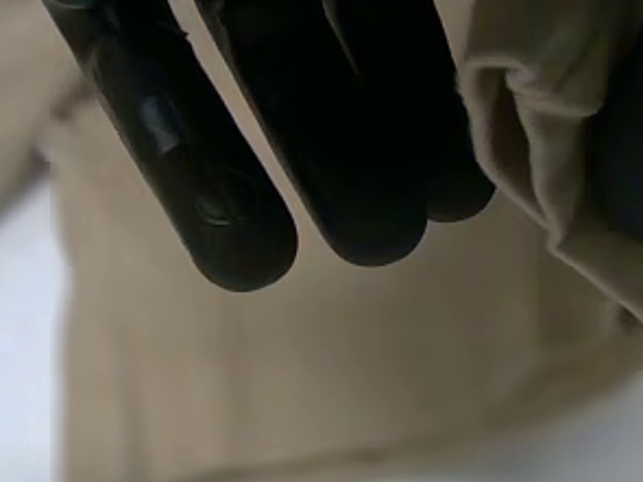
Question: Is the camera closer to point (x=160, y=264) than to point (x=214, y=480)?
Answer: No

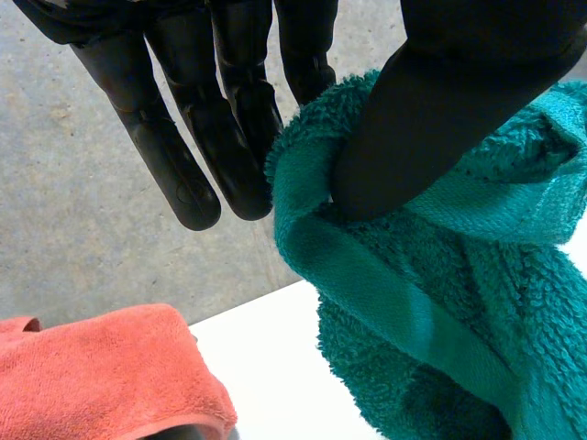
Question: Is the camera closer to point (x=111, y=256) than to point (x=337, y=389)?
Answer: No

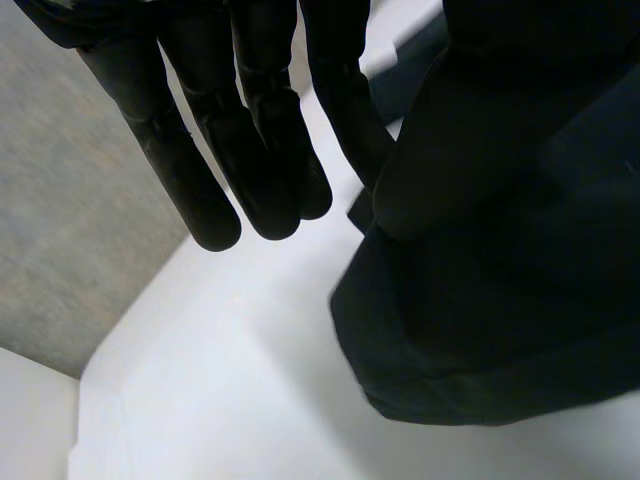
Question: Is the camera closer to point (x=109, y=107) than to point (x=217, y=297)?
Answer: No

